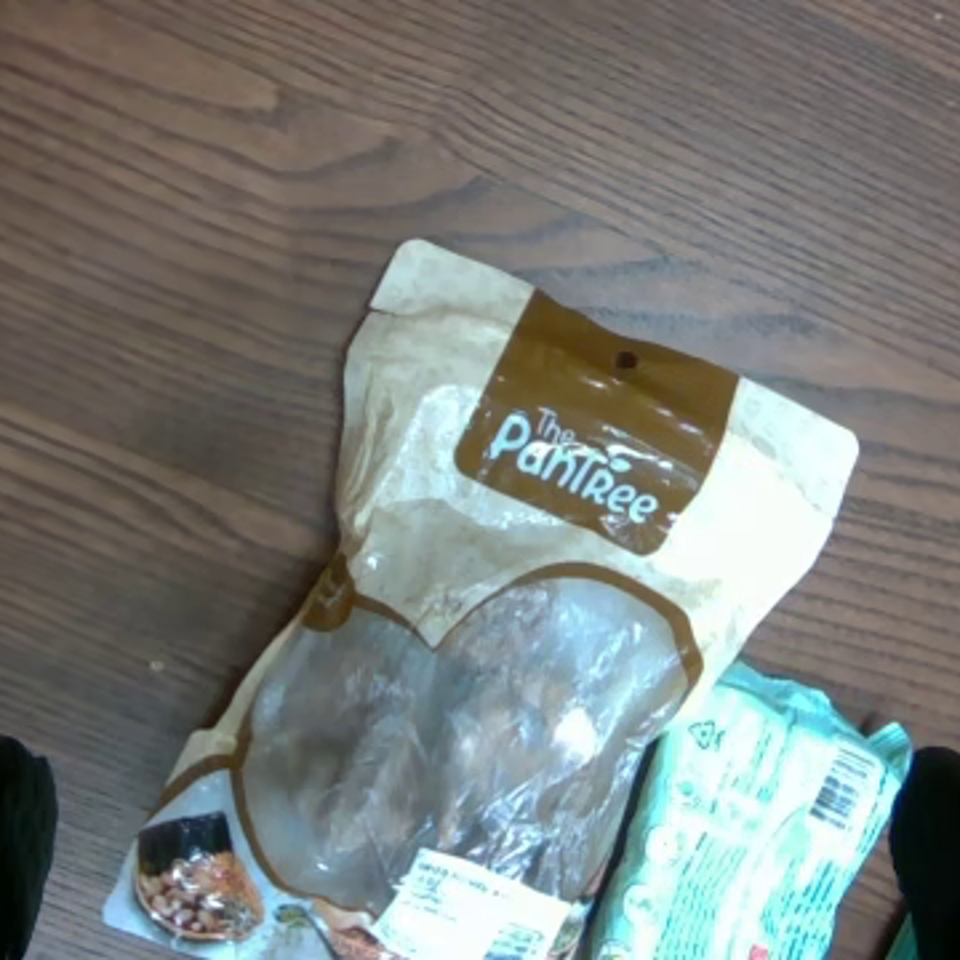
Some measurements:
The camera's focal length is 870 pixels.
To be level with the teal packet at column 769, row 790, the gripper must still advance 5.1 inches.
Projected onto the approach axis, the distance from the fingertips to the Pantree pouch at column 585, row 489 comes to 6.1 inches.
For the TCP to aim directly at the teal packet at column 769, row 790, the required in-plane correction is 3.8 inches to the right and 5.2 inches down.
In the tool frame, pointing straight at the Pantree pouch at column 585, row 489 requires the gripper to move down.
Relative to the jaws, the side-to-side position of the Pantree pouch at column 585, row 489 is 1.4 inches to the right.
